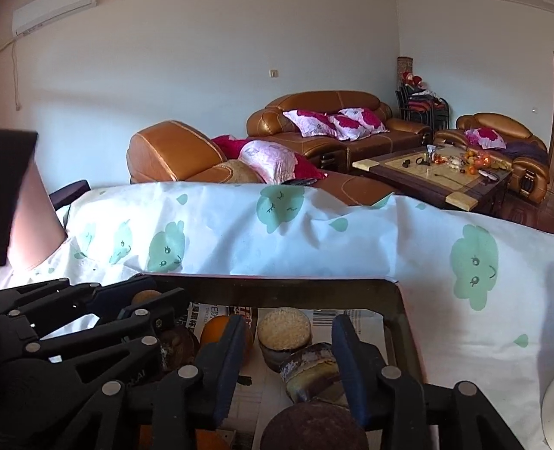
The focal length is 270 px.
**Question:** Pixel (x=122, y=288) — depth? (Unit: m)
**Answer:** 0.145

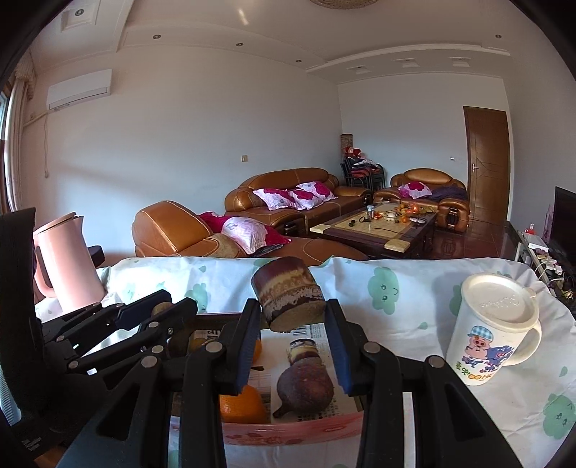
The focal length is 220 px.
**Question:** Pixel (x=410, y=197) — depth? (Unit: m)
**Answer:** 2.900

